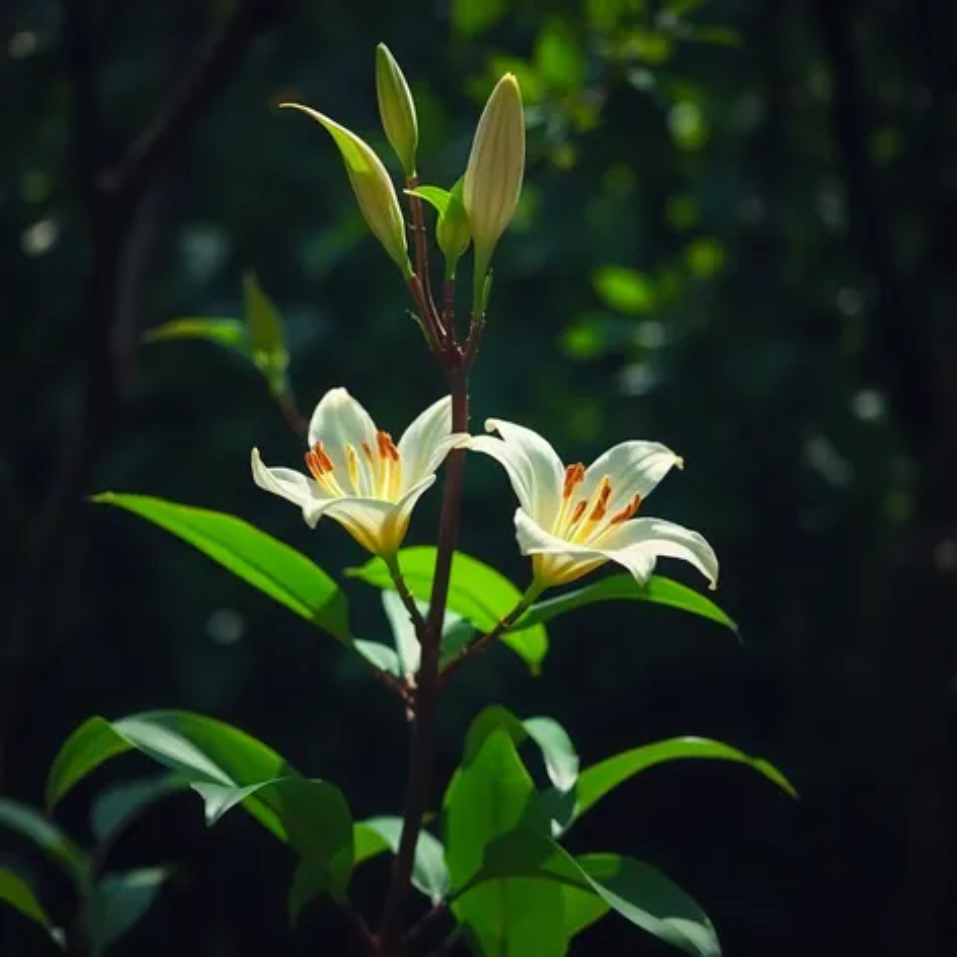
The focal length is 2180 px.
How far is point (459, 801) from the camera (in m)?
0.94
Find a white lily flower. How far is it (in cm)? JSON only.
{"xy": [591, 507], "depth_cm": 91.8}
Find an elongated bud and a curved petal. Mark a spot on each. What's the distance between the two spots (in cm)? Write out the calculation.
Elongated bud: pixel (495, 171), depth ≈ 86.6 cm
Curved petal: pixel (659, 544), depth ≈ 86.4 cm
Offset across the image ≈ 16.2 cm
Depth offset = 86.6 - 86.4 = 0.2 cm
Straight-line distance = √(offset across the image² + depth offset²) = √(16.2² + 0.2²) = 16.2 cm
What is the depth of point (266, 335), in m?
1.20
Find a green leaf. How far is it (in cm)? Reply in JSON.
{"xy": [248, 558], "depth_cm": 92.5}
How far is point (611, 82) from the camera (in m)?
1.33
